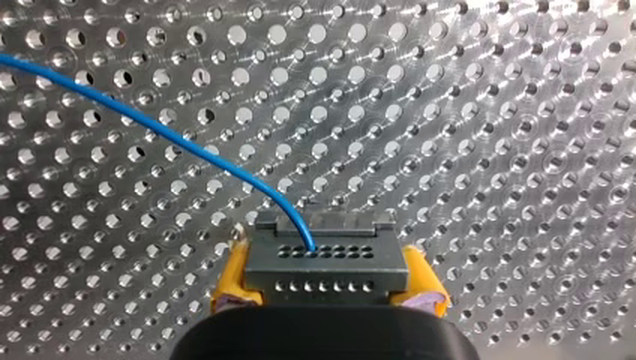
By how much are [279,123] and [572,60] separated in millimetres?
155

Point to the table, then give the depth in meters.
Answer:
(486,113), 0.243 meters

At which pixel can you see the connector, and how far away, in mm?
[326,264], 115 mm

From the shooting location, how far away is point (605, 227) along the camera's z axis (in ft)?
0.88

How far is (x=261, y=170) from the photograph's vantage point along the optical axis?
0.25m

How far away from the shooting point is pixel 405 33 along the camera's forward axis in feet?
0.75

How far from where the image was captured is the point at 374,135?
0.809 ft

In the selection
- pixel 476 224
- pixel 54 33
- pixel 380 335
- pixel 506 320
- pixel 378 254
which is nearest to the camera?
pixel 380 335

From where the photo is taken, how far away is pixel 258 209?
26.0 centimetres

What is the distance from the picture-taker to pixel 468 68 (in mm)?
234

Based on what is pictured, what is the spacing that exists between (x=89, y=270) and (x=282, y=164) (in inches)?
5.37

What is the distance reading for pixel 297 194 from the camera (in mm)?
259

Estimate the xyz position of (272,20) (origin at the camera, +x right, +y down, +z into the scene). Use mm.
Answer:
(-24, -85, 224)

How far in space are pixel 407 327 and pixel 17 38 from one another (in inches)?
9.53

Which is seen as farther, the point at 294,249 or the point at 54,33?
the point at 54,33

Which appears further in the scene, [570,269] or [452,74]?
[570,269]

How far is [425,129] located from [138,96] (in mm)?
153

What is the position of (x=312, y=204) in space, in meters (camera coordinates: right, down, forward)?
(-0.004, 0.007, 0.260)

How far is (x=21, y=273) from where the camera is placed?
275 millimetres
